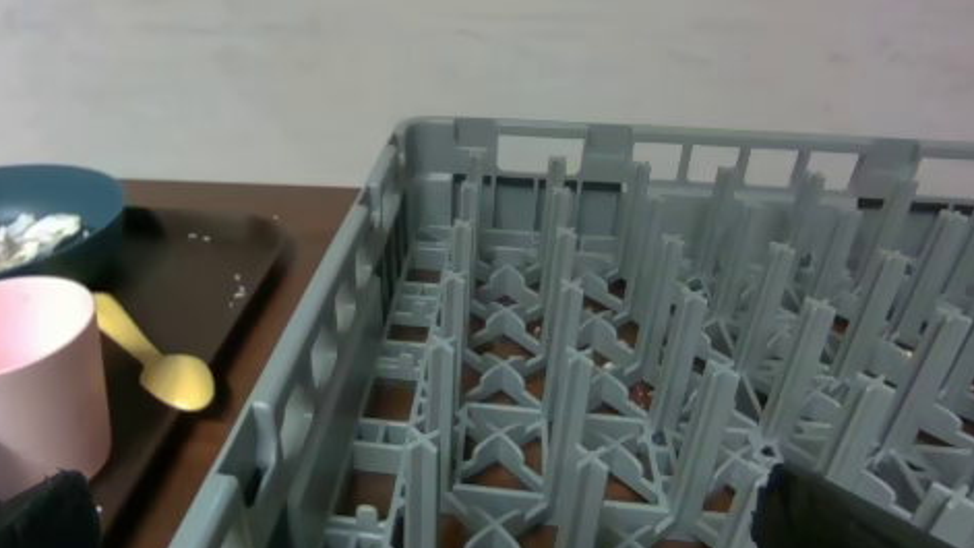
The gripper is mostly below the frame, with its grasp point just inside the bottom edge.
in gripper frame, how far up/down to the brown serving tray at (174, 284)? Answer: It's 5.0 inches down in the gripper's frame.
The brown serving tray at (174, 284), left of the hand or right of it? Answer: Should be left.
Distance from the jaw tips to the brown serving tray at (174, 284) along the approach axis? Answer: 14.1 inches from the fingertips.
